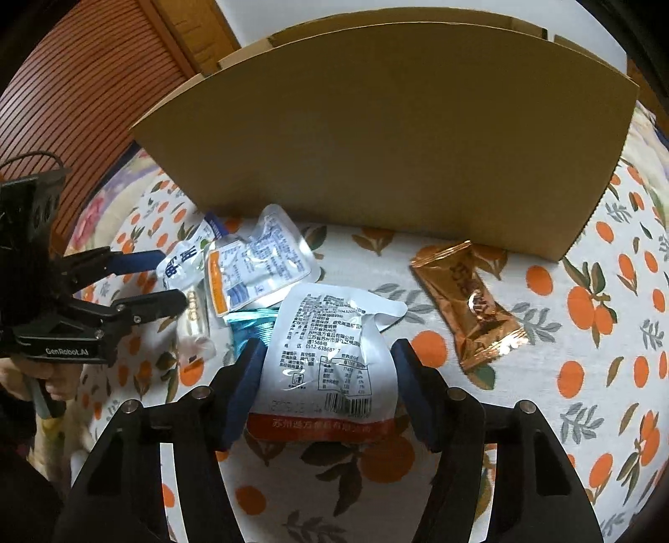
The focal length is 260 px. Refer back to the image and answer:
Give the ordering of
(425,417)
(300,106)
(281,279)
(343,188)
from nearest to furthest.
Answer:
(425,417) → (300,106) → (343,188) → (281,279)

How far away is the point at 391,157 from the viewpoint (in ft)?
0.346

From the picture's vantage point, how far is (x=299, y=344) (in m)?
0.111

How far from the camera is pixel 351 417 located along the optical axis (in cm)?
10.0

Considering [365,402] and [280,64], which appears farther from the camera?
[365,402]

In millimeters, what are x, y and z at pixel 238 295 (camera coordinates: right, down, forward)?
(-59, 13, 164)

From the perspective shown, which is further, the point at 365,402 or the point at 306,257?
the point at 306,257

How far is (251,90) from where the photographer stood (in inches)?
3.54

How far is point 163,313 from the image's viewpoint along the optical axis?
148 millimetres

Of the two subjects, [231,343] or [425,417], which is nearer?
[425,417]

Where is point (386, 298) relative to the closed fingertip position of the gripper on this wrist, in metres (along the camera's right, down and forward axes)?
(0.032, -0.025, 0.012)

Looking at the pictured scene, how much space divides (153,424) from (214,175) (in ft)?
0.540

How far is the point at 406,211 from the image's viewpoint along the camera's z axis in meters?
0.137

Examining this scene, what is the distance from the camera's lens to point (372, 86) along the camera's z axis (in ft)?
0.247

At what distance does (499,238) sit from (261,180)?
150mm

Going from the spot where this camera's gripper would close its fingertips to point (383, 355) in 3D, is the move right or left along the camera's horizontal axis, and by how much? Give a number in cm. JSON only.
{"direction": "right", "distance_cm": 2.4}

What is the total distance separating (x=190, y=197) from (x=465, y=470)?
0.267 meters

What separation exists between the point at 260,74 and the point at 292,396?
5.41 inches

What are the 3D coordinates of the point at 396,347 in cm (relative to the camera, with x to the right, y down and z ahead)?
(3.1, 3.1, 10.9)

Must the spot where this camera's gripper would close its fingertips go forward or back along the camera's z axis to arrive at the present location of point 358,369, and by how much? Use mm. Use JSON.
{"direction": "back", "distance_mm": 25}

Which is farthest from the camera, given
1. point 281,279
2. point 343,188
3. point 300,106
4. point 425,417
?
point 281,279

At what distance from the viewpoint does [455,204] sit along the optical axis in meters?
0.116

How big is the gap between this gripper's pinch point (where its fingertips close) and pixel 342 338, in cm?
2.2

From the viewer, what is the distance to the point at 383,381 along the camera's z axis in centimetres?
10.5

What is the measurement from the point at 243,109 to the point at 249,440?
17.7cm

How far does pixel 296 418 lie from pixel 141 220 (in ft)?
1.202

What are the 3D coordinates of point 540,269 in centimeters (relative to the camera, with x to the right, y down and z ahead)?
(13.0, -0.5, 11.7)
